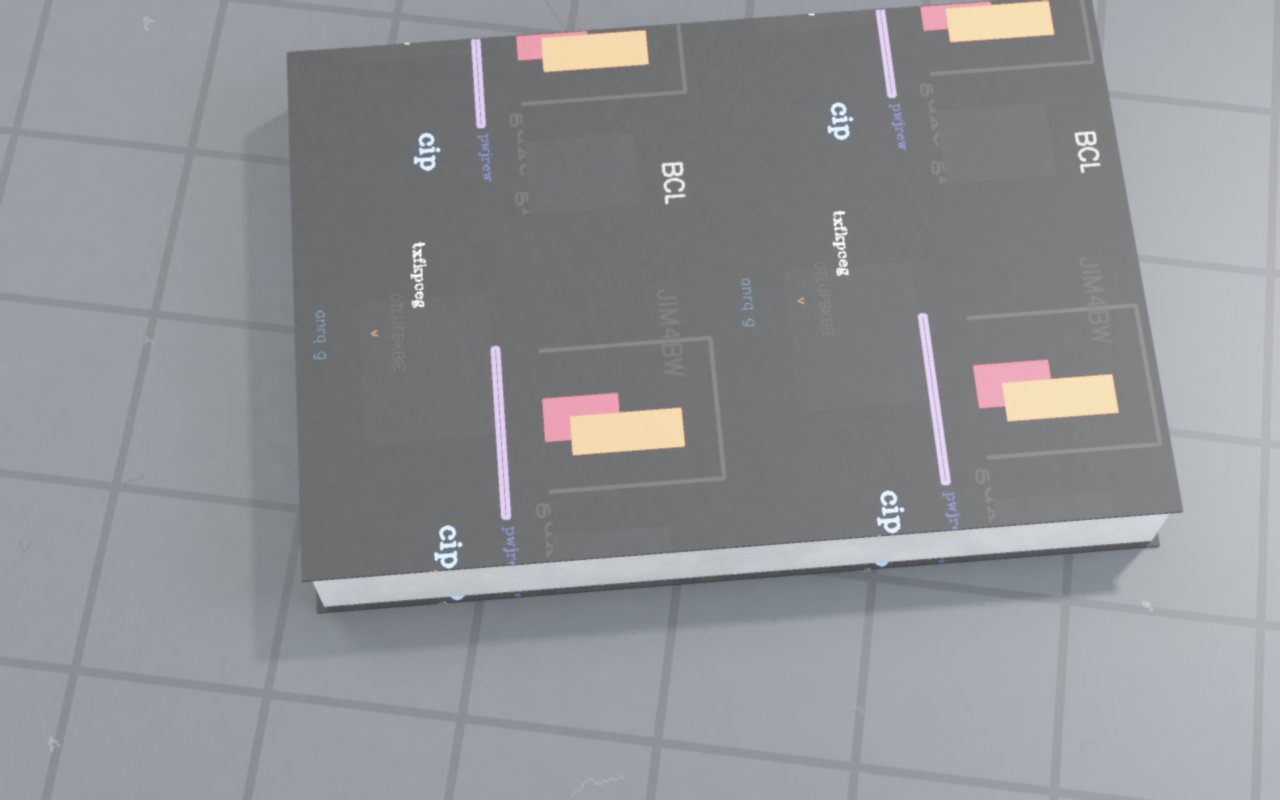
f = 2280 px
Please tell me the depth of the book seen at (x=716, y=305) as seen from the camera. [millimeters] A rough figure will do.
From where the picture was taken, the book seen at (x=716, y=305) is about 593 mm away.
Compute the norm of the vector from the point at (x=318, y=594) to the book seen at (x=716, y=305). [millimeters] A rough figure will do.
The point at (x=318, y=594) and the book seen at (x=716, y=305) sit about 128 mm from each other.
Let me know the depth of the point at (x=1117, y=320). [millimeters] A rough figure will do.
In this image, the depth of the point at (x=1117, y=320) is roughly 591 mm.
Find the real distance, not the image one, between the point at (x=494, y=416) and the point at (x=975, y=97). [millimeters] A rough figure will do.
distance from the point at (x=494, y=416) to the point at (x=975, y=97) is roughly 157 mm
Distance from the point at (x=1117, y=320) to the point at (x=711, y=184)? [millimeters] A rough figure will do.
The direct distance between the point at (x=711, y=184) and the point at (x=1117, y=320) works out to 112 mm.
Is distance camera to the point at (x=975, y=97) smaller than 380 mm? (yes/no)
No.
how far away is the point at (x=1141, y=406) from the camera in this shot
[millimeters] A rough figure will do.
The distance from the camera to the point at (x=1141, y=406) is 582 mm.
